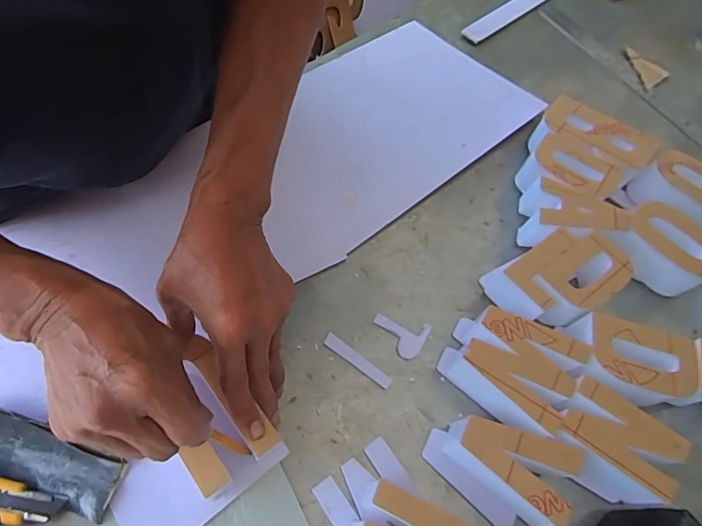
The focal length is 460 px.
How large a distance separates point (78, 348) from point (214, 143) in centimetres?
15.4

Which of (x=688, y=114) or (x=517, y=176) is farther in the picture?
(x=688, y=114)

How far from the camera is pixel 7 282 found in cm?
24.2

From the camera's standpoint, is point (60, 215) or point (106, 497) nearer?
point (106, 497)

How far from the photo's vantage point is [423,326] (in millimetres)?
437

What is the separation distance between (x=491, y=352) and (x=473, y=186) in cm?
20.8

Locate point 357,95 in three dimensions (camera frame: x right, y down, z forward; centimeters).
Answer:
(0.5, -22.1, 62.0)

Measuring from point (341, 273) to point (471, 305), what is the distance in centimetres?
12.5

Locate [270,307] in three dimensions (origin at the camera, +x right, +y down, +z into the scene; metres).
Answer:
(-0.054, 0.030, 0.302)

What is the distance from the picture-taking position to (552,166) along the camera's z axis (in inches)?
19.81

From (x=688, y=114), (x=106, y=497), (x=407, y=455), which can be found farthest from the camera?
(x=688, y=114)

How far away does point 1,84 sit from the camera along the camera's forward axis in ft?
0.76

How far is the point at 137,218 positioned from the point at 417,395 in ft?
1.06

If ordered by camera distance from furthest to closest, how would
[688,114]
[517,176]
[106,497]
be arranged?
[688,114] > [517,176] > [106,497]

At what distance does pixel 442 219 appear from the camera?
50.4 centimetres

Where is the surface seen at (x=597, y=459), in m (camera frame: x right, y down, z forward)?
(0.176, 0.144, 0.372)

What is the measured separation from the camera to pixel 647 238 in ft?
1.55

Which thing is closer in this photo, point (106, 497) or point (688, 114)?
point (106, 497)

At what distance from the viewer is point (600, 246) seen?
1.512 feet

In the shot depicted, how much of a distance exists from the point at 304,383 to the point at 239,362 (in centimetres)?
10.4

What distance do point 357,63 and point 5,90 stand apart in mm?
480

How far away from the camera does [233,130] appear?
29.6cm

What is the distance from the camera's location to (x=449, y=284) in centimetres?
46.8
